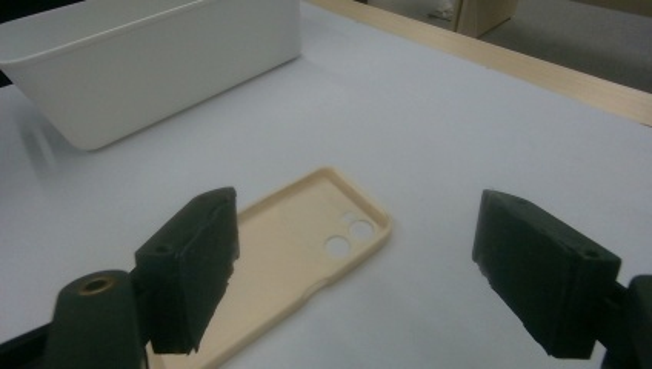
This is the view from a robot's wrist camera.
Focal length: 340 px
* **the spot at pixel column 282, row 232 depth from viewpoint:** 23.5 centimetres
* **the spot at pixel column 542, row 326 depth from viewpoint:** 7.2 centimetres
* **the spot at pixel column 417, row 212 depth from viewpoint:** 23.9 centimetres
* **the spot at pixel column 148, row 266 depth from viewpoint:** 6.4 centimetres
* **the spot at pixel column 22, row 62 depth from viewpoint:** 24.2 centimetres
